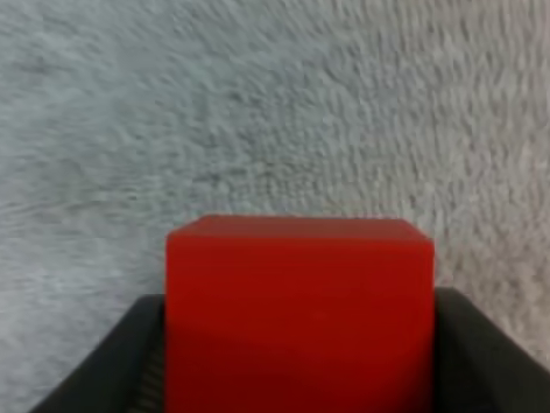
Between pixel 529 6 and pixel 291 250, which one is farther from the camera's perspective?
pixel 529 6

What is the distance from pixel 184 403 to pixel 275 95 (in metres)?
0.082

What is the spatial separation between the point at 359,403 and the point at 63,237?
92 millimetres

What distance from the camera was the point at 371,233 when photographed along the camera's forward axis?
0.394 feet

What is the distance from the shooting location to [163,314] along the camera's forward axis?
117mm

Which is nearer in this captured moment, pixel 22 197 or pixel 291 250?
pixel 291 250

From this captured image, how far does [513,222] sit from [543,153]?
0.69 inches

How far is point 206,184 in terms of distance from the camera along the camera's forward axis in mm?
171

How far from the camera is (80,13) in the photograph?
16.8cm

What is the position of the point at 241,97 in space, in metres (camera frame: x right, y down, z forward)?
(-0.008, -0.026, 0.169)

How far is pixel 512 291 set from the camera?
0.172 meters

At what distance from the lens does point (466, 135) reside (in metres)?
0.169

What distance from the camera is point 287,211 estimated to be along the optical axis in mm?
172

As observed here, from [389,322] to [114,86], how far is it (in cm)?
9.3

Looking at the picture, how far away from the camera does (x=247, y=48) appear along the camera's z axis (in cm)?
16.8

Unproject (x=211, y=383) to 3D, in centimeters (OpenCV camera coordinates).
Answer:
(-1.0, 2.8, 11.2)

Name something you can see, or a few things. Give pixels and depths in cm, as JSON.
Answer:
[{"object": "red cube", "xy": [297, 335], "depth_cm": 11.2}]

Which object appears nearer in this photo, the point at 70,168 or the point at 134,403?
the point at 134,403
